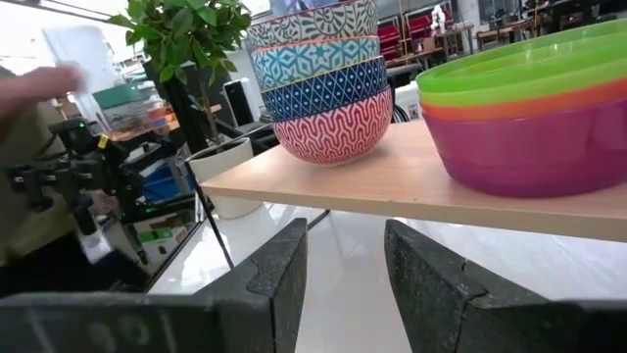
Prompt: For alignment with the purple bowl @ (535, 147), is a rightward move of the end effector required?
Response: Yep.

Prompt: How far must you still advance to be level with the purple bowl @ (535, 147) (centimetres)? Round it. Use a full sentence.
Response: Counting only the direction the gripper points, the purple bowl @ (535, 147) is ahead of the jaw tips by 6cm.

